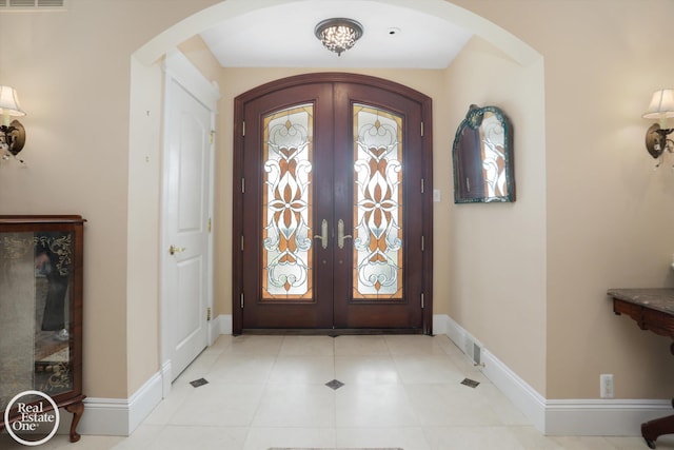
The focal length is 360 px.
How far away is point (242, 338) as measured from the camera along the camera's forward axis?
3490 millimetres

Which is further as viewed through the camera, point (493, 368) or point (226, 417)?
point (493, 368)

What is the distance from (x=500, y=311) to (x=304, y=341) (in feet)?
5.86

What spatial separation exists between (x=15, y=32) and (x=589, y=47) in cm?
320

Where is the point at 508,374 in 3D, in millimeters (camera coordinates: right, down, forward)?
(1136, 993, 2365)

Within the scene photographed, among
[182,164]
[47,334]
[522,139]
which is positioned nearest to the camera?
[47,334]

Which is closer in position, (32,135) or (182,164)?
(32,135)

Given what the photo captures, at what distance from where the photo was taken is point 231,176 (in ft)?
11.9

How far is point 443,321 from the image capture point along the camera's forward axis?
3.64 m

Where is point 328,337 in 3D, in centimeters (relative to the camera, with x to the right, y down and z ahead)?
(-9, 112, 353)

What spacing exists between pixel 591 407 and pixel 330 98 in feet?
10.5

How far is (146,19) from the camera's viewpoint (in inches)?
78.4

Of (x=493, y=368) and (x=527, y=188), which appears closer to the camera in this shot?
(x=527, y=188)

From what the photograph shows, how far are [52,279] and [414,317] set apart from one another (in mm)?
2980

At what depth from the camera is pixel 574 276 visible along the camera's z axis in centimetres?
198

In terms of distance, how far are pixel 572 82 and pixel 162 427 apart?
3006 millimetres

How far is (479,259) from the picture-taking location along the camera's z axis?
2.88 meters

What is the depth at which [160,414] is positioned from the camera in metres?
2.15

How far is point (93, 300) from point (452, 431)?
2.13 metres

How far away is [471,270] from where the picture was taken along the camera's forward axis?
3070mm

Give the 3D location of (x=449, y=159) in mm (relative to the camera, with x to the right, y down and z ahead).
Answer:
(1134, -660, 3604)

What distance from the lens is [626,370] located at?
1.98 meters

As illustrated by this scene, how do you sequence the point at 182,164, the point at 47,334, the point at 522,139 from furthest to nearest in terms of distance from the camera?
the point at 182,164 → the point at 522,139 → the point at 47,334
